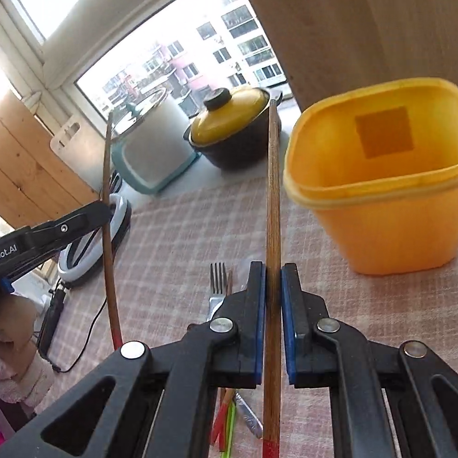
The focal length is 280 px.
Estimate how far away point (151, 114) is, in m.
0.50
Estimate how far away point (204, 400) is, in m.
0.05
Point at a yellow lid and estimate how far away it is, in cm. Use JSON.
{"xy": [228, 112], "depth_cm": 43.7}
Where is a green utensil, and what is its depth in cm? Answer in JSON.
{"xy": [231, 410], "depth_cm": 21.6}
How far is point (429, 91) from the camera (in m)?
0.20
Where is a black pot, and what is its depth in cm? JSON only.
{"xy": [236, 152], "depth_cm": 44.8}
